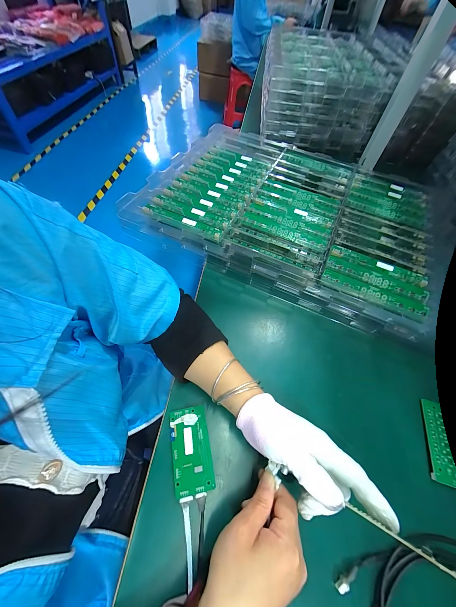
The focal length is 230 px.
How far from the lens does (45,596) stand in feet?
0.606

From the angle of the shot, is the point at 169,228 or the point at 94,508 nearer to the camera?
the point at 94,508

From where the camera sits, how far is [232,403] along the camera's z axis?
0.280 m

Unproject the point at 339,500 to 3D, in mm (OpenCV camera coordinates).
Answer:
(93, 165, 194)

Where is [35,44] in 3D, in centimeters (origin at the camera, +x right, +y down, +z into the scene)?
(-141.8, -190.4, 169.9)

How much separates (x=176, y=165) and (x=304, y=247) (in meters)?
0.381

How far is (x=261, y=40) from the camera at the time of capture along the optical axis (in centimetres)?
184.9

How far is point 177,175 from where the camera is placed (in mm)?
551

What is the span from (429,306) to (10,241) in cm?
54.0

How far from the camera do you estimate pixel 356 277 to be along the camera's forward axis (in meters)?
0.412

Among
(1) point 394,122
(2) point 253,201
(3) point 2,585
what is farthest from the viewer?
(1) point 394,122

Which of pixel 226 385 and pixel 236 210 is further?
pixel 236 210

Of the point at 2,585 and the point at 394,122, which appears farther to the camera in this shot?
the point at 394,122

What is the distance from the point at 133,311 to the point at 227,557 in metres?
0.254

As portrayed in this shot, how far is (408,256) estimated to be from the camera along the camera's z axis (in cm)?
45.3

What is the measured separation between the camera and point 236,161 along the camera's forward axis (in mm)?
606

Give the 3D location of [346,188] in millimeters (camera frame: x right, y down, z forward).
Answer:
(286, -279, 560)

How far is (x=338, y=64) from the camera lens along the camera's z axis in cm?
70.8

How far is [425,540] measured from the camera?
269 millimetres

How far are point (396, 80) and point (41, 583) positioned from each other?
3.627 ft

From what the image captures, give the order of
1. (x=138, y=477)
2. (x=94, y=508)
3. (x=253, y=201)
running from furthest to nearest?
(x=253, y=201), (x=138, y=477), (x=94, y=508)

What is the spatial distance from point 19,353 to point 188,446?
0.738 feet

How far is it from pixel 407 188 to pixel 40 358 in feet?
2.535
